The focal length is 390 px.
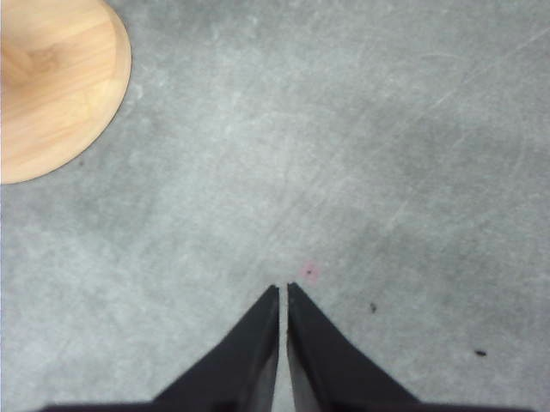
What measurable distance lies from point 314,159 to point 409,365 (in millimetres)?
118

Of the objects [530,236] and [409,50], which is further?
[409,50]

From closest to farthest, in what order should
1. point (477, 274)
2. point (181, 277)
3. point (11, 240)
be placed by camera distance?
point (477, 274), point (181, 277), point (11, 240)

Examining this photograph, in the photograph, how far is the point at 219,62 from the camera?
252 millimetres

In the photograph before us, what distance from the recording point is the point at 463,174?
211mm

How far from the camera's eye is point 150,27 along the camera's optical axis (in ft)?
0.88

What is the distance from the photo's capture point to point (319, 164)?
22.4 centimetres

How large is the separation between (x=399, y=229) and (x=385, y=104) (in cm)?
7.5

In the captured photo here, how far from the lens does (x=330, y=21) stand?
0.25m

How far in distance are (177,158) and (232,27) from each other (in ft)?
0.32

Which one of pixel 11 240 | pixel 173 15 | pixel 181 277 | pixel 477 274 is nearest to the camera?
pixel 477 274

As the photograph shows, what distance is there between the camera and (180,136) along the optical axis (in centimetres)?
24.1

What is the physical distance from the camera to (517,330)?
18.7 centimetres

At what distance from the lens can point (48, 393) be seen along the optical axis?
208 mm

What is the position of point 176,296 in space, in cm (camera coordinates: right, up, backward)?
(-5.8, -5.0, -21.4)

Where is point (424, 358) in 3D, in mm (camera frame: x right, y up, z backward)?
(68, -74, -189)

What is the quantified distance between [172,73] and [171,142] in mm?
49

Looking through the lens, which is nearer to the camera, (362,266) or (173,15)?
(362,266)

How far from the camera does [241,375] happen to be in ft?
0.24

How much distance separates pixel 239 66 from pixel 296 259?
13.0 cm

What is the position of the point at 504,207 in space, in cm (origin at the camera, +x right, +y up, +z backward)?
(11.6, -0.1, -20.3)

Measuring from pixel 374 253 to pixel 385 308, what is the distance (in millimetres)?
28

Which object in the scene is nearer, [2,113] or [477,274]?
[477,274]
